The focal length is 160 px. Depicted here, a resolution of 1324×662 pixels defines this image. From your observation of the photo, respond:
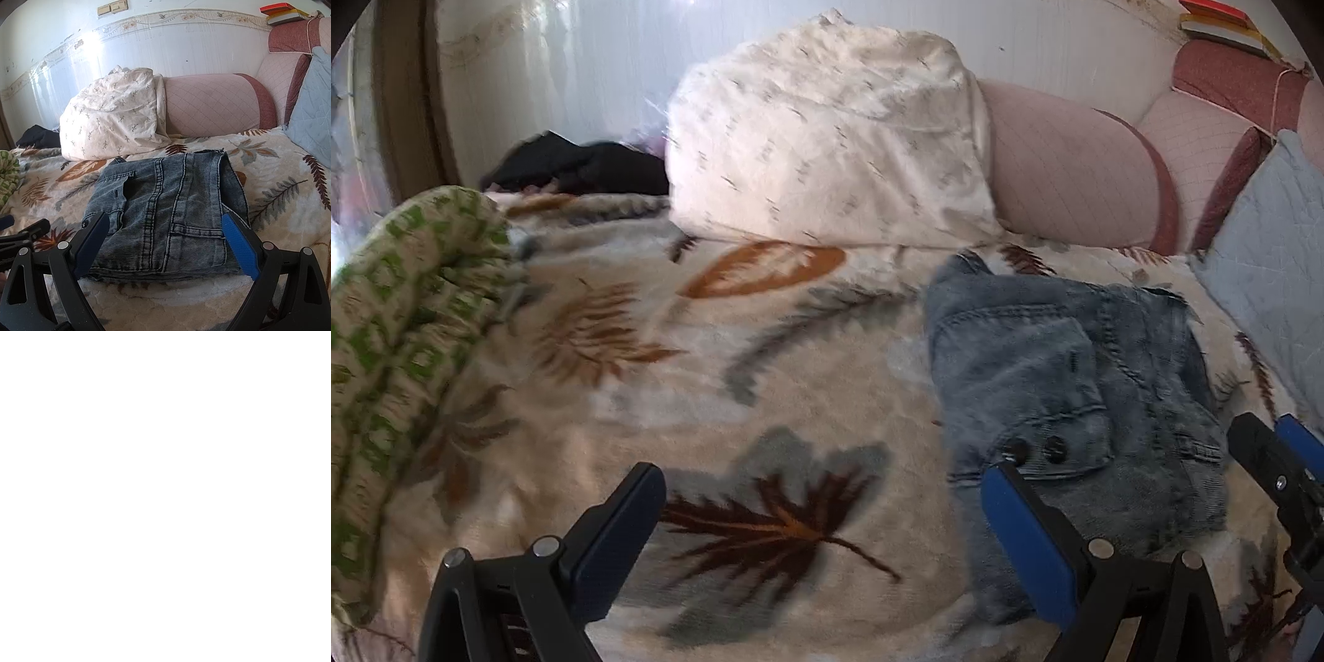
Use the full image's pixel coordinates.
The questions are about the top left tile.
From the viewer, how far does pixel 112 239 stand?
0.156 m

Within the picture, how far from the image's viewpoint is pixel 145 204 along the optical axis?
7.62 inches

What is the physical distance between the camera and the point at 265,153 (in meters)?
0.355

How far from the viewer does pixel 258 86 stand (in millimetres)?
482

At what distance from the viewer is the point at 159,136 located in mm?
439

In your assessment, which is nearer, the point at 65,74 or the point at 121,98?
the point at 121,98

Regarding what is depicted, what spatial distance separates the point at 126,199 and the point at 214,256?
0.447 feet

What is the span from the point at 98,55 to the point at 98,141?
1.856 feet

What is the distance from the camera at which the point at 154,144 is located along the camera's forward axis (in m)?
0.444

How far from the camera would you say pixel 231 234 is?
0.093 meters

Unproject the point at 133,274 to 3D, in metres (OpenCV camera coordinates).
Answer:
(-0.033, 0.113, 0.131)

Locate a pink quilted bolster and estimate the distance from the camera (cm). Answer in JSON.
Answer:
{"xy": [213, 105], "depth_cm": 48.2}

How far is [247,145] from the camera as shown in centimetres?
41.0

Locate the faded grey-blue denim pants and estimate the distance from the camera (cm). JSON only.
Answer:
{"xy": [165, 211], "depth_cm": 18.9}

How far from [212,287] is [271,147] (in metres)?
0.402

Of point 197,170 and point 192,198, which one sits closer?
point 192,198

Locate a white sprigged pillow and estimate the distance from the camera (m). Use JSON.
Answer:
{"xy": [114, 112], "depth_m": 0.420}

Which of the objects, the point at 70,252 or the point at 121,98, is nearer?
the point at 70,252

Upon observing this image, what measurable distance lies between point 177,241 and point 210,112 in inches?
17.47

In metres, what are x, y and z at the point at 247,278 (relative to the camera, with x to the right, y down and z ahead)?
(0.099, 0.133, 0.131)
